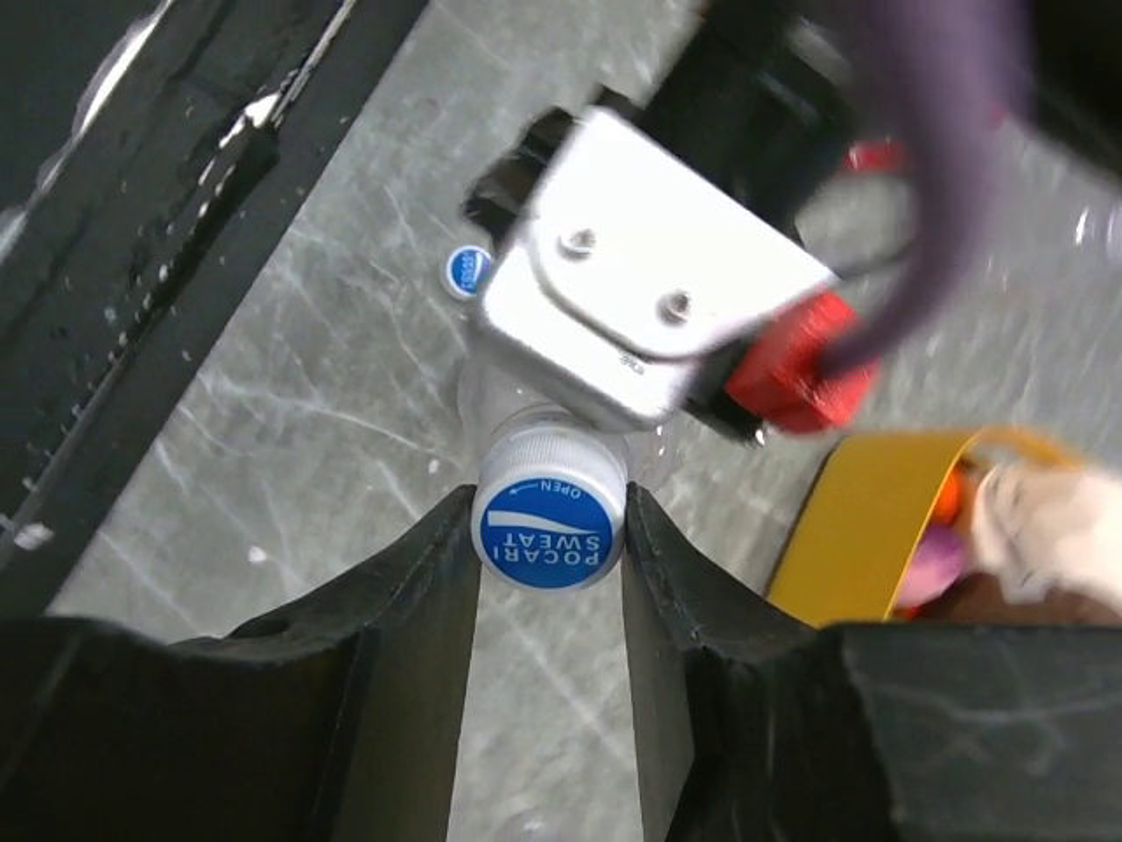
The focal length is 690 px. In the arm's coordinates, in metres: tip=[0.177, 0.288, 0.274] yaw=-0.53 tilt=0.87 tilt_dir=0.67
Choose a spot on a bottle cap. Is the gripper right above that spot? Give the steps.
Bottle cap: pixel (551, 499)
Going straight down, the gripper lands at: (549, 502)
Gap right in the picture ≈ -0.008 m
Gap up in the picture ≈ 0.006 m
Picture right, in the arm's axes = (cos(yaw), sin(yaw)) = (cos(-0.53), sin(-0.53)) = (0.863, -0.506)
Picture up, in the arm's axes = (-sin(yaw), cos(yaw)) = (0.506, 0.863)
Move = gap right × picture right + gap up × picture up = -0.008 × (0.863, -0.506) + 0.006 × (0.506, 0.863) = (-0.004, 0.009) m
New position = tip + move = (0.177, 0.288) + (-0.004, 0.009) = (0.173, 0.297) m
Length of the move = √((-0.004)² + 0.009²) = 0.010 m
Lined up (within 0.02 m)? 0.010 < 0.02, so yes
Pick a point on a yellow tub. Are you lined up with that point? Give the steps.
Yellow tub: pixel (866, 513)
Going straight down, the gripper lands at: (549, 502)
Gap right in the picture ≈ 0.284 m
Gap up in the picture ≈ -0.065 m
Picture right, in the arm's axes = (cos(yaw), sin(yaw)) = (cos(-0.53), sin(-0.53)) = (0.863, -0.506)
Picture up, in the arm's axes = (-sin(yaw), cos(yaw)) = (0.506, 0.863)
Move = gap right × picture right + gap up × picture up = 0.284 × (0.863, -0.506) + (-0.065) × (0.506, 0.863) = (0.212, -0.200) m
New position = tip + move = (0.177, 0.288) + (0.212, -0.200) = (0.389, 0.088) m
Length of the move = √(0.212² + (-0.200)²) = 0.291 m
Lined up (within 0.02 m)? 0.291 ≥ 0.02, so no
